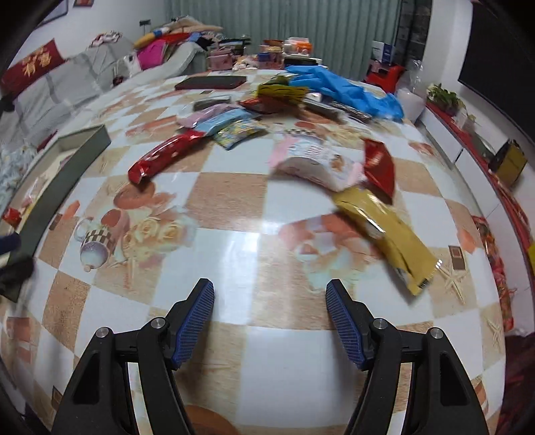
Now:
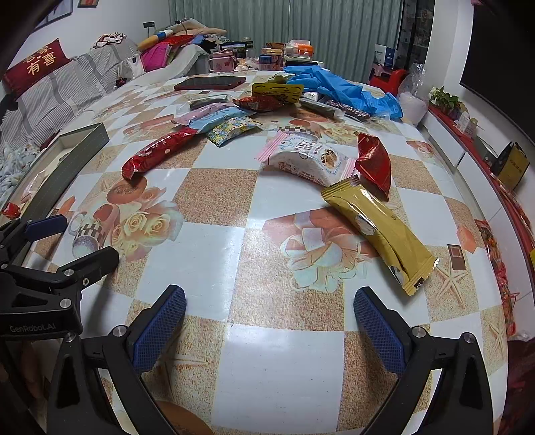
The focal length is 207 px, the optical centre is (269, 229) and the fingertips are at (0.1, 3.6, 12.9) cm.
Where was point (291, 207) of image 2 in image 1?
[302, 212]
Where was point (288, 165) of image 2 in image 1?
[298, 170]
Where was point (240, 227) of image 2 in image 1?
[254, 233]
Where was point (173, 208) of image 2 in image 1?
[186, 213]
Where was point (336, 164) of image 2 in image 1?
[344, 169]
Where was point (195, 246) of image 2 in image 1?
[211, 252]
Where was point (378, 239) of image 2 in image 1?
[385, 242]
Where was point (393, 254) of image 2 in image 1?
[400, 257]
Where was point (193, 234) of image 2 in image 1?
[208, 240]
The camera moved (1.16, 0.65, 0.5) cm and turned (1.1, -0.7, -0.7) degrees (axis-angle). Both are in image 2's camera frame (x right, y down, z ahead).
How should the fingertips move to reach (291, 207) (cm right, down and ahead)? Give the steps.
Same point in image 1: (302, 212)
Lens distortion: small
Corrected for the turn = (302, 212) rotated by (-1.1, 0.7, 0.7) degrees = (305, 216)
Disparity in x = 305 - 291 = 14 px
Pixels from centre = 305 - 269 = 36 px
Depth = (focal length * move right - pixels from centre * move ahead) / disparity = (207 * 1.16 - 36 * 0.5) / 14 = (240.12 - 18) / 14 = 222.12 / 14 = 15.9 cm
Right of the camera = (x - centre x) * depth / focal length = (291 - 269) * 15.9 / 207 = 1.7 cm
Down from the camera = (y - centre y) * depth / focal length = (207 - 229) * 15.9 / 207 = -1.7 cm
Offset = (right, down, depth) - fingertips = (1.7, -1.7, 15.9) - (0.1, 3.6, 12.9) = (1.6, -5.3, 3.0) cm
Between the fingers? no
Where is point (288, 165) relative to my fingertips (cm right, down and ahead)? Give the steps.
Same point in image 1: (298, 170)
Lens distortion: small
Corrected for the turn = (298, 170) rotated by (-1.1, 0.7, 0.7) degrees = (301, 175)
Disparity in x = 301 - 288 = 13 px
Pixels from centre = 301 - 269 = 32 px
Depth = (focal length * move right - pixels from centre * move ahead) / disparity = (207 * 1.16 - 32 * 0.5) / 13 = (240.12 - 16) / 13 = 224.12 / 13 = 17.2 cm
Right of the camera: about 1.6 cm
Down from the camera: about -5.5 cm
Offset = (right, down, depth) - fingertips = (1.6, -5.5, 17.2) - (0.1, 3.6, 12.9) = (1.5, -9.1, 4.3) cm
Between the fingers? no
